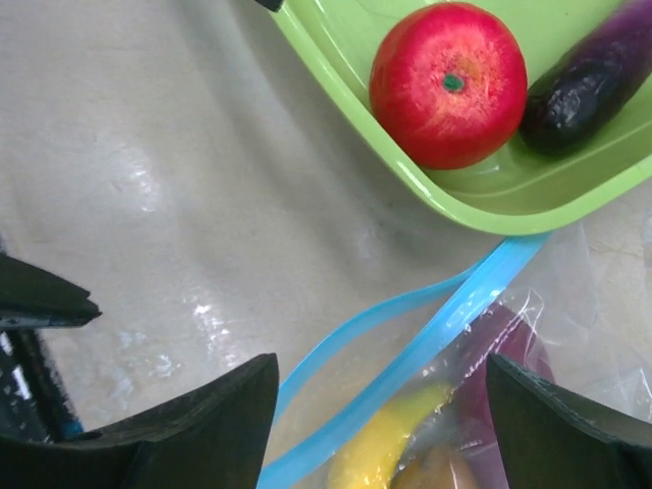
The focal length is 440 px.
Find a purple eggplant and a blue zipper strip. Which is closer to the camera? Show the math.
Purple eggplant: at (588, 86), depth ≈ 22.4 cm
Blue zipper strip: at (501, 265), depth ≈ 18.5 cm
Depths: 18.5 < 22.4
Closer: blue zipper strip
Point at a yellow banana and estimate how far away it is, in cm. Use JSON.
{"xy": [363, 466], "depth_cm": 23.8}
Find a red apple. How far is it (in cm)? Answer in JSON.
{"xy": [447, 87], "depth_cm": 18.6}
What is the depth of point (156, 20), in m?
0.24
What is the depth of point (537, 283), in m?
0.27
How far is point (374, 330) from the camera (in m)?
0.26
